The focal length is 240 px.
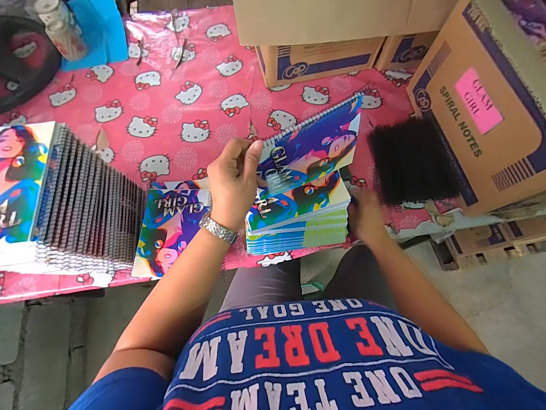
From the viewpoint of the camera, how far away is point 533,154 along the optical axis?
1.414 feet

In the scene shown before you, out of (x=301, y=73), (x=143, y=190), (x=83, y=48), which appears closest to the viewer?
(x=143, y=190)

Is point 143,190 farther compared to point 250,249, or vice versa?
point 143,190

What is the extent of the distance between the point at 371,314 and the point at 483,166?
45.3 centimetres

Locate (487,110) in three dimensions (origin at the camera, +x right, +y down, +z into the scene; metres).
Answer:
(0.425, -0.187, 0.485)

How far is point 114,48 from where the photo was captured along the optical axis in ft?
2.60

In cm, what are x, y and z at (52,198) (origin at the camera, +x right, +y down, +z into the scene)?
(-32.7, -0.9, 36.2)

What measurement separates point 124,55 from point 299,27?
23.72 inches

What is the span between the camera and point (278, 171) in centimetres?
40.4

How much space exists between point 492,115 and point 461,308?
1084 millimetres

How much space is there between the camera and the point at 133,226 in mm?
561

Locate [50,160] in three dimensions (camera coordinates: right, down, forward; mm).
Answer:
(-340, -68, 374)

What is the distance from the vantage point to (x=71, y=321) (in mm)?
1071

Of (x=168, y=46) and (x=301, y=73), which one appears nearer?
(x=301, y=73)

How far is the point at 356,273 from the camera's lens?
0.69 meters

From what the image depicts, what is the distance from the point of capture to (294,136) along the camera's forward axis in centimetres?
35.7

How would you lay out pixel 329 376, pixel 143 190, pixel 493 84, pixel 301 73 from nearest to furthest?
pixel 329 376
pixel 493 84
pixel 143 190
pixel 301 73

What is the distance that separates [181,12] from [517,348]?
76.66 inches

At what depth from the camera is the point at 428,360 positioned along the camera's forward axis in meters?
0.23

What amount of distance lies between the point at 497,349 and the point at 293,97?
143.3cm

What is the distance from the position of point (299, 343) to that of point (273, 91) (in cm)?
69.1

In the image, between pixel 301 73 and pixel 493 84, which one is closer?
pixel 493 84

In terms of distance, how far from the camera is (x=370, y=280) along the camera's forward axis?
2.278ft
